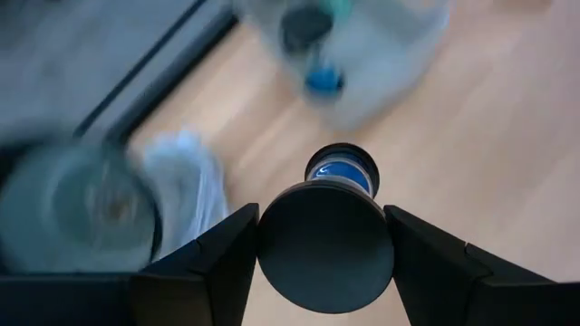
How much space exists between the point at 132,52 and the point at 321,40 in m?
1.80

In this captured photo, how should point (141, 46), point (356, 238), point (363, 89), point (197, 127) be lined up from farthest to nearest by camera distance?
point (141, 46)
point (197, 127)
point (363, 89)
point (356, 238)

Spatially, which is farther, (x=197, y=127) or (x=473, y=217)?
(x=197, y=127)

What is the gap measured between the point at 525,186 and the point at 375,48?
0.20 m

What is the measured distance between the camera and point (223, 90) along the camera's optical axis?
0.37 metres

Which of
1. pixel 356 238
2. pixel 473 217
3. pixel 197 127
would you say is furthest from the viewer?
pixel 197 127

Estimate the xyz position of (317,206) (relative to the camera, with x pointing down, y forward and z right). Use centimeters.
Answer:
(1.2, 9.1, 0.8)

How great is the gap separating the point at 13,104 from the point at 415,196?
95.61 inches

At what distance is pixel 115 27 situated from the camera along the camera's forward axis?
177.0 centimetres

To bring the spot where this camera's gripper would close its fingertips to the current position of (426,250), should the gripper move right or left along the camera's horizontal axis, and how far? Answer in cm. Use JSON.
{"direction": "right", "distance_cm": 2.4}

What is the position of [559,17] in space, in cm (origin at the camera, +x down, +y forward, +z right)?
(-14.8, 29.2, 26.7)

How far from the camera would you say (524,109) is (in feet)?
0.90

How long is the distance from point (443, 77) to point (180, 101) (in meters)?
0.32

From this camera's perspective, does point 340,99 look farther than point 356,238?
Yes

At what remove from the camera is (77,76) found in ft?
5.64

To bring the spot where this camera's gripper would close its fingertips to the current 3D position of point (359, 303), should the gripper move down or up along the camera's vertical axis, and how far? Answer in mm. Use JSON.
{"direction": "down", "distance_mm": 25}

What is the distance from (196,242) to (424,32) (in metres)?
0.28

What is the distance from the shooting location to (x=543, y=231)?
0.24 meters

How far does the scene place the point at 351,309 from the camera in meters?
0.10

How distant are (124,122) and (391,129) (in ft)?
1.07

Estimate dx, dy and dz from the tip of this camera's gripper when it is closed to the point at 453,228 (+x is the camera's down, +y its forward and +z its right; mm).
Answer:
(37, 149, 133)

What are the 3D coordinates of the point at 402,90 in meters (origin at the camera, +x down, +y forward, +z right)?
(-0.076, 0.292, 0.110)

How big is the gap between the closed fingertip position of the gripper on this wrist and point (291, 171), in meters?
0.21

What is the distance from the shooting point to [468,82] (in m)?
0.29

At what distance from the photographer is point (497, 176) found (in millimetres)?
263

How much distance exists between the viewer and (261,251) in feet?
0.32

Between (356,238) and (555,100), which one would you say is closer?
(356,238)
